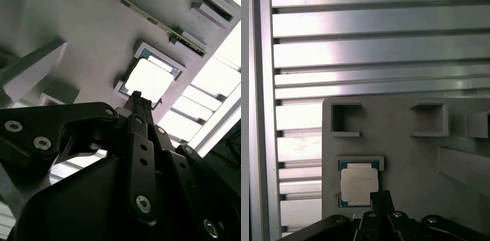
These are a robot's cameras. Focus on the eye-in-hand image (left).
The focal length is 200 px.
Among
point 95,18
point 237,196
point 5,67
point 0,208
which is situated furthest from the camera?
point 0,208

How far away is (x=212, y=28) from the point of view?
0.651ft

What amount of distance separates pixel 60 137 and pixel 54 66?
15.7cm

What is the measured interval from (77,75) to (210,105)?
0.557ft

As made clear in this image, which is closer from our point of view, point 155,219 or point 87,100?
point 155,219

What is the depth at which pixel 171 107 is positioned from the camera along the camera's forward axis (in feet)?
0.844

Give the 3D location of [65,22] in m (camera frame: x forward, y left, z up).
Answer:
(0.203, 0.057, 0.100)

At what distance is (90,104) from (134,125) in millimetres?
27

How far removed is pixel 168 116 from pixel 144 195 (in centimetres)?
20.8

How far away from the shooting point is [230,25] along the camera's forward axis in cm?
17.6

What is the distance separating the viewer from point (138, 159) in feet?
0.270

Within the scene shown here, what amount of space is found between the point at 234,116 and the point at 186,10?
149 millimetres

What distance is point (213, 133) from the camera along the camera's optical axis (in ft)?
0.903

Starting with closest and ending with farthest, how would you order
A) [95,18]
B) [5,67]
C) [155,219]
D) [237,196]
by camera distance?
1. [155,219]
2. [237,196]
3. [5,67]
4. [95,18]

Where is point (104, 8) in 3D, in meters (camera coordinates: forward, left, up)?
(0.194, 0.016, 0.110)

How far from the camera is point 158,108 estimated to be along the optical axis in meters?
0.249

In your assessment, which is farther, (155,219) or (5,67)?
(5,67)

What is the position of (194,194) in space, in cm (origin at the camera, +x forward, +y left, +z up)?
(7.7, -2.9, -2.9)

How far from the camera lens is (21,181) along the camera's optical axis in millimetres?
67

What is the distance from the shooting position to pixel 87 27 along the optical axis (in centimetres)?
20.4

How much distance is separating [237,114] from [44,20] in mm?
255

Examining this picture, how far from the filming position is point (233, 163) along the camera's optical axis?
1013mm

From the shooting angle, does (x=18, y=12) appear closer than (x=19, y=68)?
No
